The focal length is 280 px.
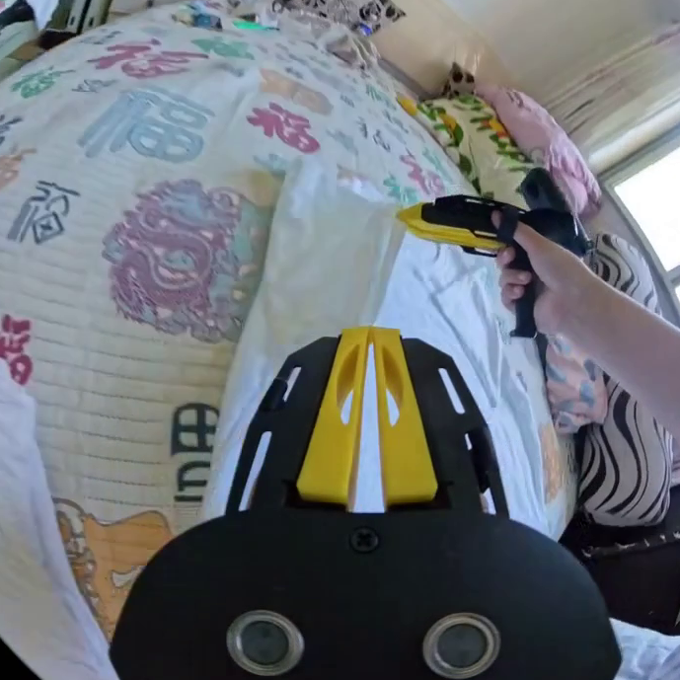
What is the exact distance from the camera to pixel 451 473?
0.06 meters

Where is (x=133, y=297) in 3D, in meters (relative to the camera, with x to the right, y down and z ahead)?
(-0.140, -0.026, 0.158)

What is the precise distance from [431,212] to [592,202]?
1.24m

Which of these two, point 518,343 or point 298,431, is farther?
point 518,343

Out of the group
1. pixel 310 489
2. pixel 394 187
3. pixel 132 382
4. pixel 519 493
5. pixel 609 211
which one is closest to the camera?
pixel 310 489

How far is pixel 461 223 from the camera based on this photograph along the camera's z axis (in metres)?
0.21

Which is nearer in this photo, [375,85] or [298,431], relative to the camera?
[298,431]

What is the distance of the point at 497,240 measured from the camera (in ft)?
0.67

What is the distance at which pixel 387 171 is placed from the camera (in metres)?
0.42

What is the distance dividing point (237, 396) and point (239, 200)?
0.18 m

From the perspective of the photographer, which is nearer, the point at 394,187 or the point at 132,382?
the point at 132,382

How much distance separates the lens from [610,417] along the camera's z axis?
0.43 metres

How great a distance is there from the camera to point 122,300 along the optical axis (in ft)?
0.50

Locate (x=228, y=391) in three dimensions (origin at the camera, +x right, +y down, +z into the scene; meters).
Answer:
(-0.073, 0.034, 0.173)

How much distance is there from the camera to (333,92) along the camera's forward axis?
1.576ft

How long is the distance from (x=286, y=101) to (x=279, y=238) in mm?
326

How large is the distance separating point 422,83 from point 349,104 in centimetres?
109.5

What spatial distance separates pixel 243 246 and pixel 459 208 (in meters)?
0.19

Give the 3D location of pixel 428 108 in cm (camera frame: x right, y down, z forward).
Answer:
(33.8, -94.2, 84.1)

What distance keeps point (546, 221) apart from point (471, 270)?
27.6 cm

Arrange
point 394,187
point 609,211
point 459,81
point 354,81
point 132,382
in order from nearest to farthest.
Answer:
point 132,382
point 394,187
point 354,81
point 609,211
point 459,81

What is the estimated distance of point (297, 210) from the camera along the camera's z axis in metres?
0.26

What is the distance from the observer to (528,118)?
2.329 feet
